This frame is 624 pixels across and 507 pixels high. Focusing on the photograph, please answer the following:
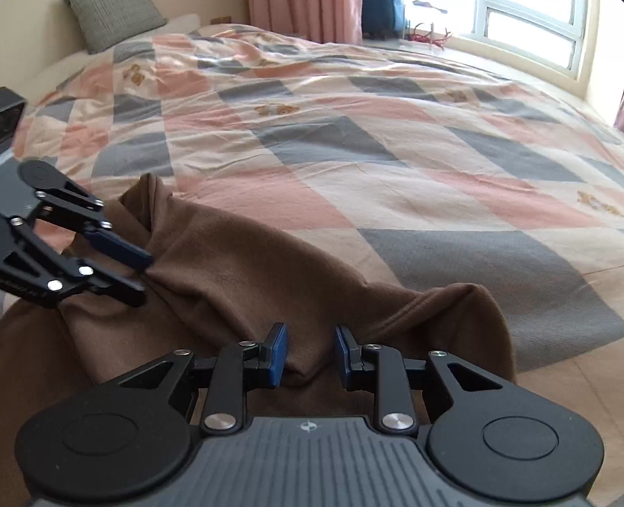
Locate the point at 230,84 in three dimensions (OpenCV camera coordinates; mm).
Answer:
(-190, -401, 608)

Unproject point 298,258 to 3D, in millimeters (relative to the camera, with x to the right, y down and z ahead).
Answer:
(-9, 3, 187)

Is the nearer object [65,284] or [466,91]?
[65,284]

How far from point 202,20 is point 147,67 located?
1.10 metres

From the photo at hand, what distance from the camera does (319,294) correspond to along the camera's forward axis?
0.566ft

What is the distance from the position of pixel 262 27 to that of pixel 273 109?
5.303 feet

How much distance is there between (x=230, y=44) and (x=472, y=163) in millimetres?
851

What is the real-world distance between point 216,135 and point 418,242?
1.092 ft

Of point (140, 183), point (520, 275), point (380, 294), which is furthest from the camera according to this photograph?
point (140, 183)

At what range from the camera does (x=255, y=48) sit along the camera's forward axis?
749mm

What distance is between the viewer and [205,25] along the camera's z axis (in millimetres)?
1291

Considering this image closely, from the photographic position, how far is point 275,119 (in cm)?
42.1

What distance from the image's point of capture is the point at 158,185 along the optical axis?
0.896 feet

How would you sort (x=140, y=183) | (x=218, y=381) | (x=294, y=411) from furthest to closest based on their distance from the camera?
(x=140, y=183) → (x=294, y=411) → (x=218, y=381)

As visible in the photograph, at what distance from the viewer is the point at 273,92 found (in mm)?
524

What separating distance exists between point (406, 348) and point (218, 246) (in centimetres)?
14.1

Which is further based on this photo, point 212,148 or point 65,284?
point 212,148

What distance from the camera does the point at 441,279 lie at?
190mm

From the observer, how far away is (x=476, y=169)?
319 mm

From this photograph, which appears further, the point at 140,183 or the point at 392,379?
the point at 140,183

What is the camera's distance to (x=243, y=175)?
328mm

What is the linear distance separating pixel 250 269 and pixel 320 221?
7.6 centimetres

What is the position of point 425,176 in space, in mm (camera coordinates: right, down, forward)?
(122, -83, 299)
